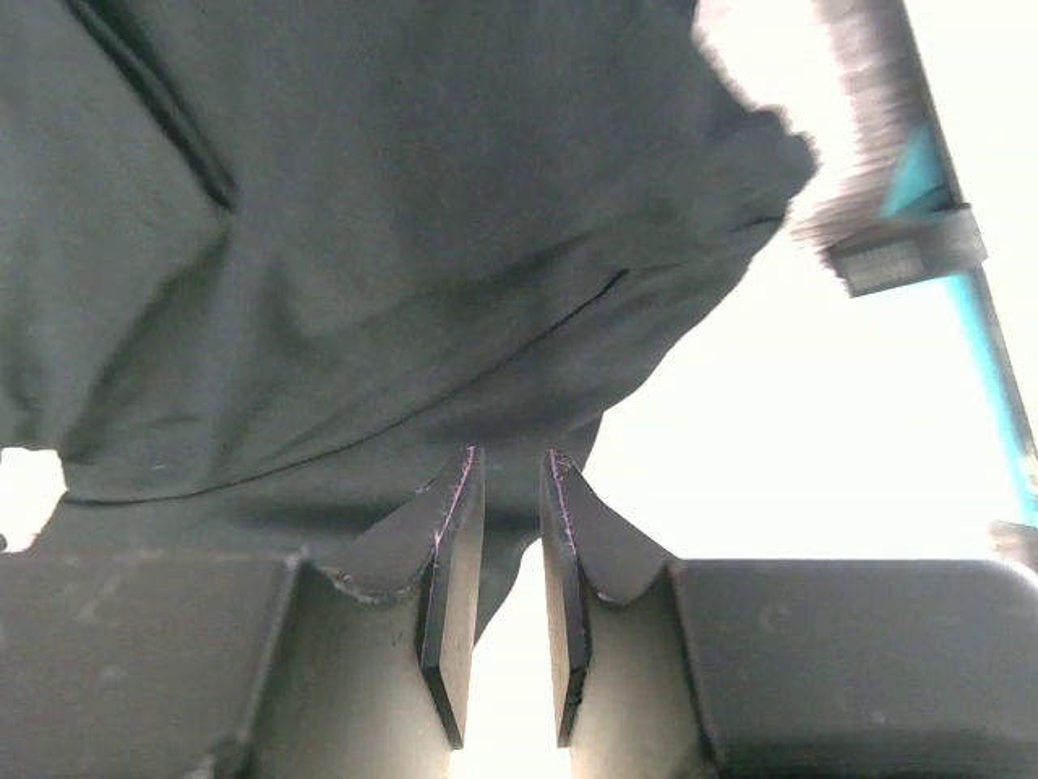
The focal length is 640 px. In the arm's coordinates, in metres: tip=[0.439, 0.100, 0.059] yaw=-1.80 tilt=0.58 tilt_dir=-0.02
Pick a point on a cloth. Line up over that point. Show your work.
Cloth: pixel (326, 247)
Where the gripper would land: (528, 414)
Error right in the image ≈ -0.051 m
Error up in the image ≈ 0.048 m
Image right, in the arm's axes = (cos(yaw), sin(yaw)) = (cos(-1.80), sin(-1.80)) = (-0.227, -0.974)
Image up, in the arm's axes = (-sin(yaw), cos(yaw)) = (0.974, -0.227)
Move = error right · image right + error up · image up = -0.051 · (-0.227, -0.974) + 0.048 · (0.974, -0.227) = (0.058, 0.039) m
Goal = tip + move = (0.439, 0.100) + (0.058, 0.039) = (0.497, 0.139) m
Length of the move = √(0.058² + 0.039²) = 0.070 m
Lined up before the move (within 0.02 m)? 0.070 ≥ 0.02, so no
